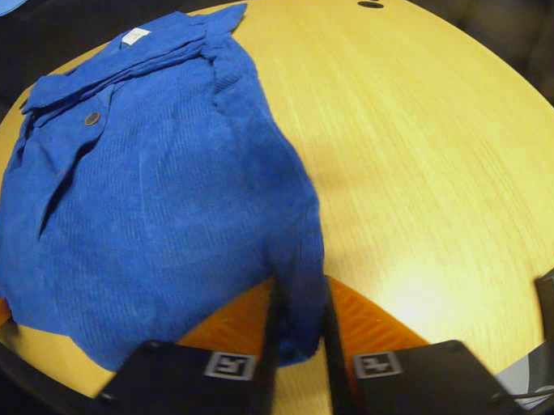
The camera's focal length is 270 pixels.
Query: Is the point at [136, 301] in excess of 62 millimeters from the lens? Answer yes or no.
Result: yes
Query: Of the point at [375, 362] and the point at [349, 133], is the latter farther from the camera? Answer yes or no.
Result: yes
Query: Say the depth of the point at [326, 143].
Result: 198 millimeters
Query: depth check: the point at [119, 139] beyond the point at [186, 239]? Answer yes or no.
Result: yes
